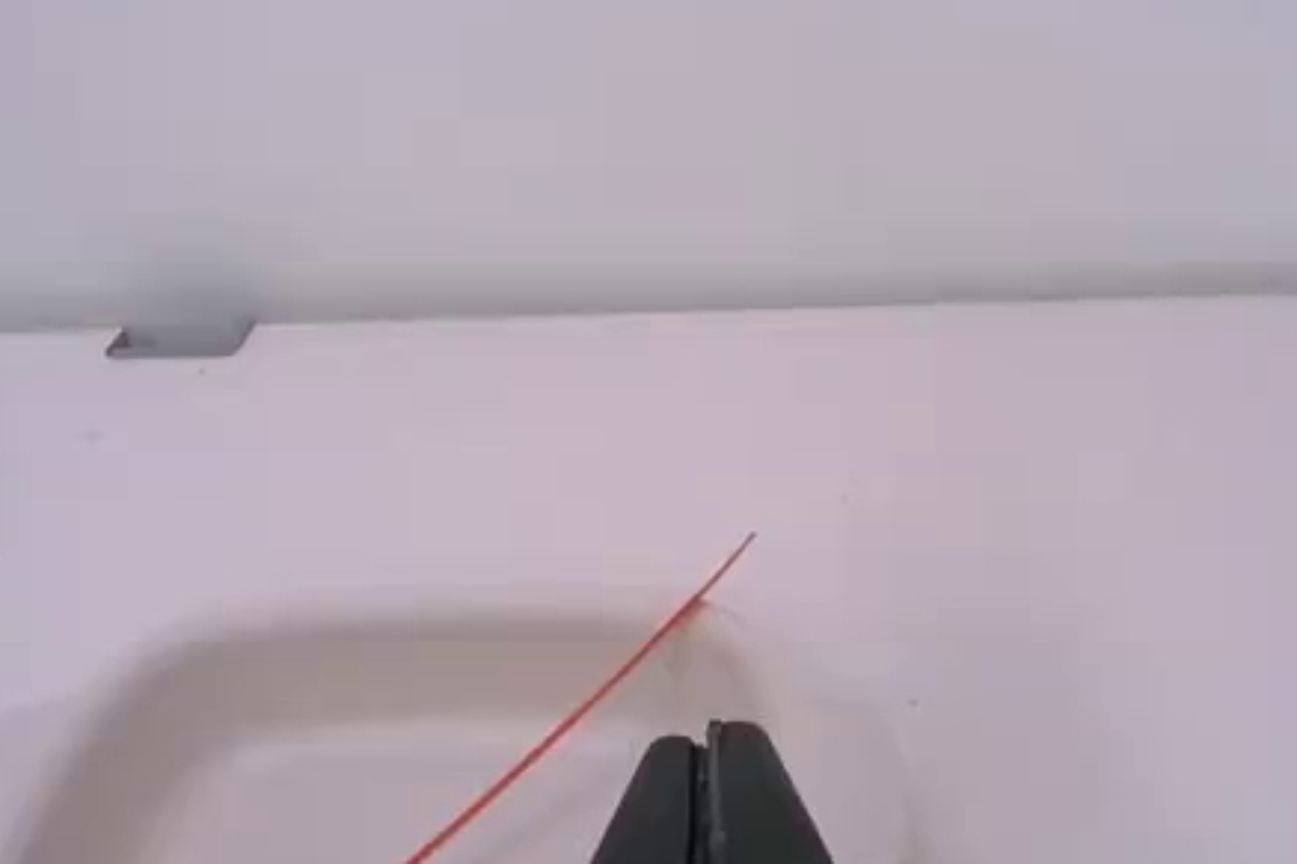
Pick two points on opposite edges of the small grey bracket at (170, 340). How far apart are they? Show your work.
True span ≈ 6.7 cm
Opposite edges: (107, 344), (246, 337)
Apparent span = √((246 - 107)² + (344 - 337)²) = 139 px
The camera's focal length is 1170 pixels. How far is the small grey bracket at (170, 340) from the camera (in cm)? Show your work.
Depth = focal length × true span / apparent span = 1170 × 6.7 / 139 = 56.4 cm
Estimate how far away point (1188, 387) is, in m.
0.512
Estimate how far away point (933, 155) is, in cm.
56.5
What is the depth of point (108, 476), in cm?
46.7
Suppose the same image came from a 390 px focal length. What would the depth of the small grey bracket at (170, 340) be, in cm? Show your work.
Depth = focal length × true span / apparent span = 390 × 6.7 / 139 = 18.8 cm
